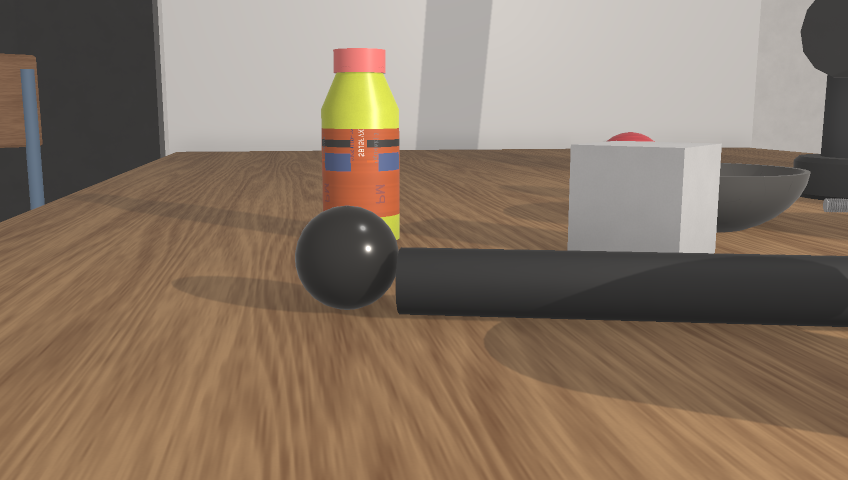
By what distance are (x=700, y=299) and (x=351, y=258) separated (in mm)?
123

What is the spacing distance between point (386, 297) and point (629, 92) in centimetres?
127.9

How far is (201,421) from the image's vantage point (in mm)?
198

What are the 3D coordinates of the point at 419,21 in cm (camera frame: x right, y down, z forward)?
(-0.8, -38.9, 141.6)

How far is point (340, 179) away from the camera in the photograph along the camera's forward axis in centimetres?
44.9

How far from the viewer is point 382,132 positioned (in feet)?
1.467

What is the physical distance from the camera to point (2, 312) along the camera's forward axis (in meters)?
0.302

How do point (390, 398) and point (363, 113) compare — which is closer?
point (390, 398)

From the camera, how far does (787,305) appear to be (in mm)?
271

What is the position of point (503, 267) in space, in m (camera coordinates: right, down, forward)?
(0.028, 0.010, 0.282)

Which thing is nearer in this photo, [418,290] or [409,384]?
[409,384]

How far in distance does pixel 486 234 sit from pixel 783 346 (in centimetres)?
24.5

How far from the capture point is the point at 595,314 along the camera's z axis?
0.282 meters

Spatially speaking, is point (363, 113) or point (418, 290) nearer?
point (418, 290)

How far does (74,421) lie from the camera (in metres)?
0.198

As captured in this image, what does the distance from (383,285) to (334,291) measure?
0.061 ft

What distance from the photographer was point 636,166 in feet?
1.268
